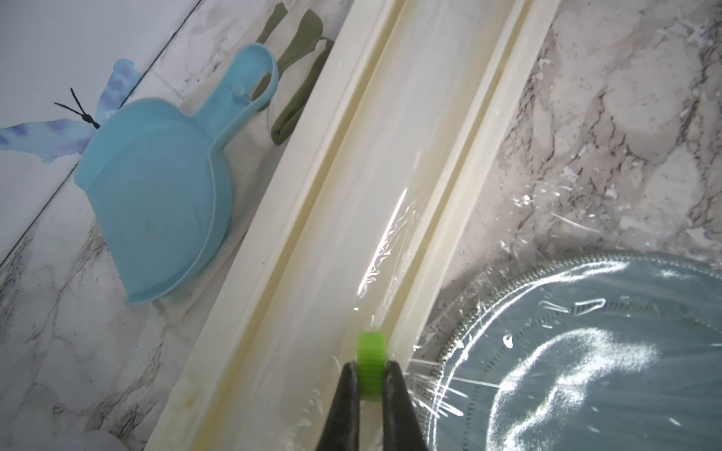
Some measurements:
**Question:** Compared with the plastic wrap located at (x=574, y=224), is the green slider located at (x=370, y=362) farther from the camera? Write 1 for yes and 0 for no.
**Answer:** 0

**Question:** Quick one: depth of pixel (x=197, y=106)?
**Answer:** 22.2 cm.

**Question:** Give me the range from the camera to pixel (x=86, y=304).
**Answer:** 22.7 cm.

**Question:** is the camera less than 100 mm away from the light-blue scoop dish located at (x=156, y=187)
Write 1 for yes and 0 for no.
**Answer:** 0

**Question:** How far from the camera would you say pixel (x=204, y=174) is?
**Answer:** 19.6 cm.

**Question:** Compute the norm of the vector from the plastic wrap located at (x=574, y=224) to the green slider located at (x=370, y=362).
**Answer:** 15.5 cm.

